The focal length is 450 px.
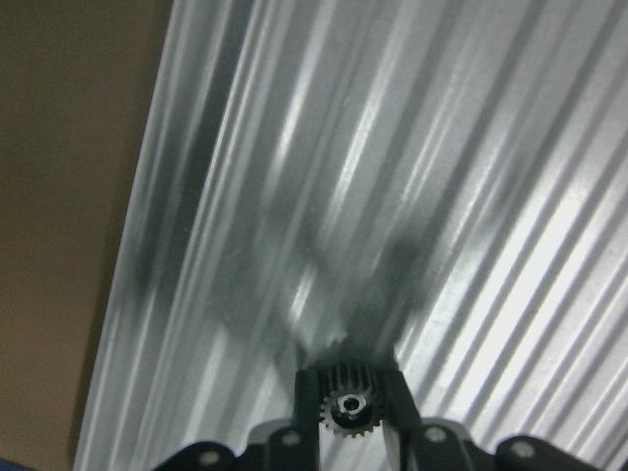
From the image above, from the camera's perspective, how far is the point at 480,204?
134mm

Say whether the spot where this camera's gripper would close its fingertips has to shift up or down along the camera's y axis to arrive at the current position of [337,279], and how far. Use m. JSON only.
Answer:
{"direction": "up", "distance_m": 0.045}

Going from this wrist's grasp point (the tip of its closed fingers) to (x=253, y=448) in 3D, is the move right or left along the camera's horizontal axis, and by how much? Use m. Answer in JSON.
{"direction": "left", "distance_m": 0.028}

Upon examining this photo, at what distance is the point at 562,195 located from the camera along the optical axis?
133 mm

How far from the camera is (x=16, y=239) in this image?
14.1 centimetres

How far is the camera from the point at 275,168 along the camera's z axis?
132 mm

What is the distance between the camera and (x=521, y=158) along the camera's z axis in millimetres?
130

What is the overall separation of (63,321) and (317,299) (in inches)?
3.33

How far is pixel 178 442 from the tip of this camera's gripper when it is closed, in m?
0.065

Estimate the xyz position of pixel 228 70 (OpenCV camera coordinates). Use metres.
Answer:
(-0.025, -0.044, 0.124)

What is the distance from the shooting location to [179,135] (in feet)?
0.425

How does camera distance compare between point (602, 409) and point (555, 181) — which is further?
point (602, 409)

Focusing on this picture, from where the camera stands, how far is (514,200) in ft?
0.439

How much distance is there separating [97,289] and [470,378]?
0.127m

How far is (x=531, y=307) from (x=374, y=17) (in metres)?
0.100

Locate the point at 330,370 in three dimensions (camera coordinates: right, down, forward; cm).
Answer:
(0.3, 4.6, 15.1)

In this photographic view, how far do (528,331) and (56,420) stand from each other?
0.549ft

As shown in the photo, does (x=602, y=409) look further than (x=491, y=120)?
Yes

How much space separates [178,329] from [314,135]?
0.254 ft

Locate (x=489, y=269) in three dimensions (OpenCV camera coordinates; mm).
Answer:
(53, 11, 141)

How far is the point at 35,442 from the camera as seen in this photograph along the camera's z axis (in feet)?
0.546

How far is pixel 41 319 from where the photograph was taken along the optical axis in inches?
5.90

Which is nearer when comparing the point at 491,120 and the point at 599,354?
the point at 491,120

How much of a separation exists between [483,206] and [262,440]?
0.090m

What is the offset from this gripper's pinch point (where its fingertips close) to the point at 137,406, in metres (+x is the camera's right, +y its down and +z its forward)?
(-0.075, 0.002, 0.000)
